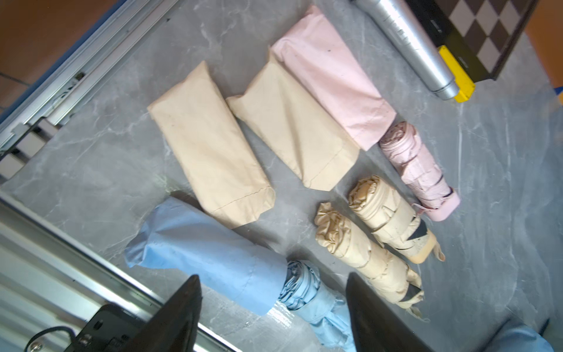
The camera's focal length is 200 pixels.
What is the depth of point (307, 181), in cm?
26.1
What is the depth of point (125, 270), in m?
0.227
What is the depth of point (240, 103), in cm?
21.7
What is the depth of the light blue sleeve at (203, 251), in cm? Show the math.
True span ~ 15.8 cm
Opposite edges: (141, 228), (284, 281)
Span in pixels = sqrt((284 - 141)**2 + (281 - 228)**2) = 153 px
Depth = focal length * true span / span in pixels = 200 * 15.8 / 153 = 20.7 cm
